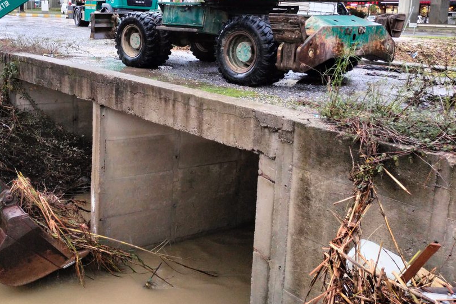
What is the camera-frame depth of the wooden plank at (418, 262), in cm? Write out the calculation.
Edges: (436, 242), (402, 280)
Physical span across the view ≈ 26.1 cm
Span in pixels = √((436 - 402)² + (280 - 242)²) = 51 px
Focal length ≈ 490 px
Distance = focal length · physical span / span in pixels = 490 · 26.1 / 51 = 250.8 cm
